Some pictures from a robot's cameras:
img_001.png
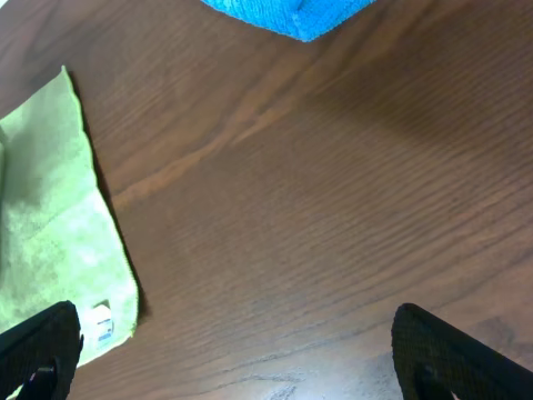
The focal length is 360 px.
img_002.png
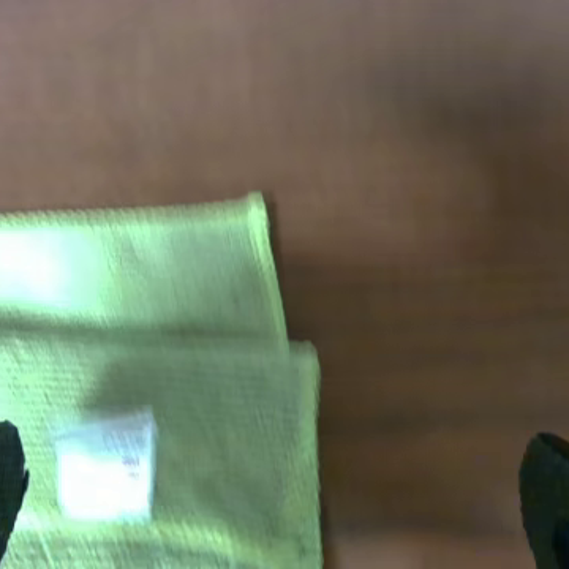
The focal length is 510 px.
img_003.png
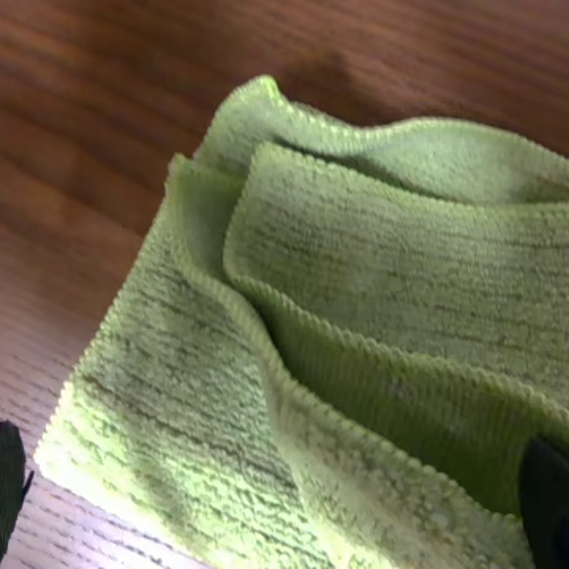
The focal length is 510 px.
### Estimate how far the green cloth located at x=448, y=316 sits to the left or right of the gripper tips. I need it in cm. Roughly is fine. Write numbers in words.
five centimetres right

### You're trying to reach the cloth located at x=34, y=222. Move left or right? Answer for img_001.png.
left

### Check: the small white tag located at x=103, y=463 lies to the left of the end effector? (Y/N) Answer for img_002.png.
Y

